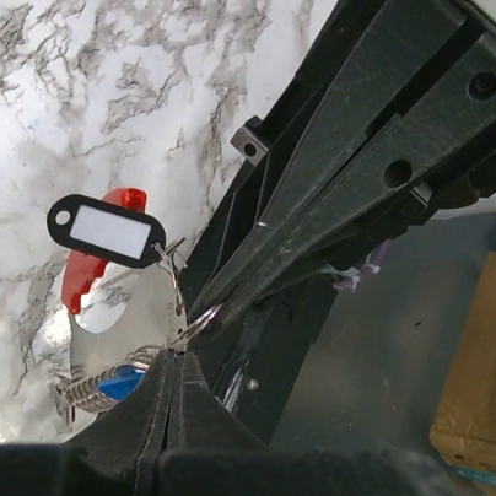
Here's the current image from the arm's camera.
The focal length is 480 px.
Q: what's the camera-frame offset from the white label at (x=100, y=227) to the red clip at (x=84, y=267) (left/right, up/down, forward/back)?
A: 22mm to the left; 11mm down; 67mm forward
Q: Is the white label too big across to fit between gripper fingers set to 30mm? Answer yes or no.
A: no
